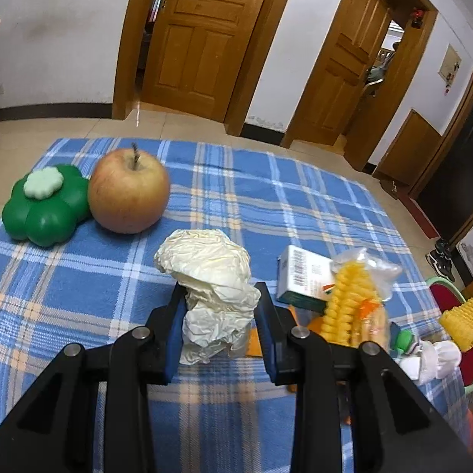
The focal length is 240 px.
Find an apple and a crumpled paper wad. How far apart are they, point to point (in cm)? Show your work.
Apple: at (129, 194), depth ~ 15.5 cm
Crumpled paper wad: at (212, 281), depth ~ 9.5 cm
Difference across the image ~ 7.6 cm
Depth difference = 15.5 - 9.5 = 6.0 cm
Distance = sqrt(difference across the image**2 + depth difference**2) = sqrt(7.6**2 + 6.0**2) = 9.7 cm
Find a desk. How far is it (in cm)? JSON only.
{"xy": [265, 188], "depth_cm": 28.8}
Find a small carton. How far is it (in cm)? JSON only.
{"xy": [304, 277], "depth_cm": 18.2}
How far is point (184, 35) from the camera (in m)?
1.368
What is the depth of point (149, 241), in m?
0.189
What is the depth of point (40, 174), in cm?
15.6
